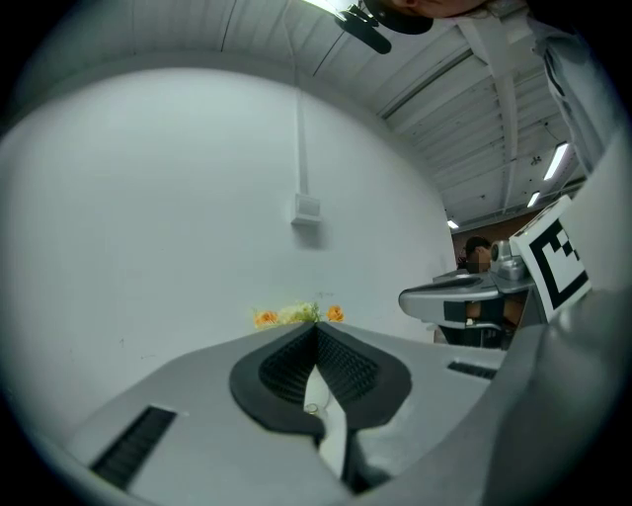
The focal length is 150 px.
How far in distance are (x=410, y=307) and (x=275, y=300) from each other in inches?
13.03

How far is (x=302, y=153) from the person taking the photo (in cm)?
50.9

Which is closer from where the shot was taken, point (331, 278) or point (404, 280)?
point (331, 278)

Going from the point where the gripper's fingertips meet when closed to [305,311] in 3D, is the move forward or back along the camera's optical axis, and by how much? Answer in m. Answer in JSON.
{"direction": "forward", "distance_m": 0.210}

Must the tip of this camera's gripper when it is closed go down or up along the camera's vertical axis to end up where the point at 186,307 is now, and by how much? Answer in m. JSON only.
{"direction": "down", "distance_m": 0.079}

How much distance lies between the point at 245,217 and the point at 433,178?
2.338 meters

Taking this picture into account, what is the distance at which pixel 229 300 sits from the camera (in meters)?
0.327

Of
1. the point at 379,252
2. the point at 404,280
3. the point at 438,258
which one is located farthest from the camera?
the point at 438,258

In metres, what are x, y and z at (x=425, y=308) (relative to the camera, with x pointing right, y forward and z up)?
(0.105, 0.120, -0.055)

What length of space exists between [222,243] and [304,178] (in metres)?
0.342

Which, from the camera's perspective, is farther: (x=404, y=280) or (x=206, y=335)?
(x=404, y=280)

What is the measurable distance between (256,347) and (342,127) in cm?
99.7

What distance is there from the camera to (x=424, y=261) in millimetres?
894

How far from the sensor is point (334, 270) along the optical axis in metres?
0.492

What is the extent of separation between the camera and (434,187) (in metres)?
1.530

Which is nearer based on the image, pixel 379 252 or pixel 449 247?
pixel 379 252

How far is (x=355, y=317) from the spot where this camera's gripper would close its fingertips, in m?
0.458

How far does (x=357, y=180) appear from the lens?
65.1 centimetres

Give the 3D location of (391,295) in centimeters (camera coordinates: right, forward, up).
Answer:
(34.7, 63.3, -20.0)

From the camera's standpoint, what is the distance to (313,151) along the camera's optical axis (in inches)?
21.35

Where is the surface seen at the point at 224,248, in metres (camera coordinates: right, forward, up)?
(-0.231, 0.341, 0.008)

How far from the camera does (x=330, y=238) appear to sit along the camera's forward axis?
0.505m

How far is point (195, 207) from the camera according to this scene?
31.6cm

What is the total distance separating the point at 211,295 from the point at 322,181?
51.6 cm

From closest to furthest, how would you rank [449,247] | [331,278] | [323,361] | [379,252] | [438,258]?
[323,361] < [331,278] < [379,252] < [438,258] < [449,247]

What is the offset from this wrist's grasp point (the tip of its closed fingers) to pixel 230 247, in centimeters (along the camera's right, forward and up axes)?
(-22.6, 23.8, 6.4)

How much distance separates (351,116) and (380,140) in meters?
0.294
